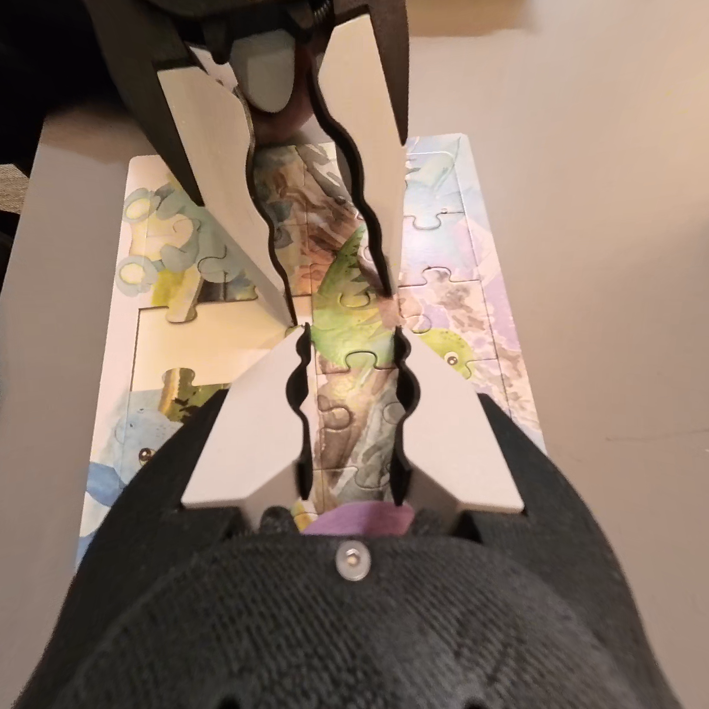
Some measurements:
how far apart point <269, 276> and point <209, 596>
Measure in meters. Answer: 0.117
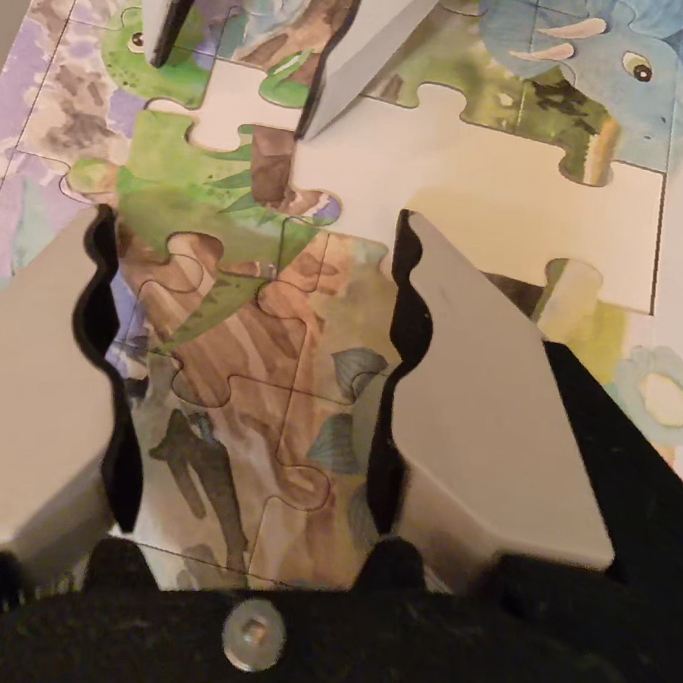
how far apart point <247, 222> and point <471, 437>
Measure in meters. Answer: 0.095
